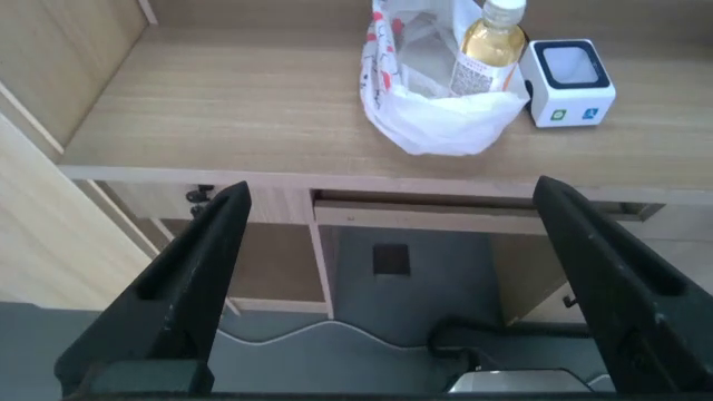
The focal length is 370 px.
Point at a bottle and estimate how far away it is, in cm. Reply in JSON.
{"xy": [494, 40], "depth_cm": 37.4}
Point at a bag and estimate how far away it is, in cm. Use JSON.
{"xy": [435, 123], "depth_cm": 40.1}
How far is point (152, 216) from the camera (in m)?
0.58
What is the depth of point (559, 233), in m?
0.12
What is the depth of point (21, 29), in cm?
41.0
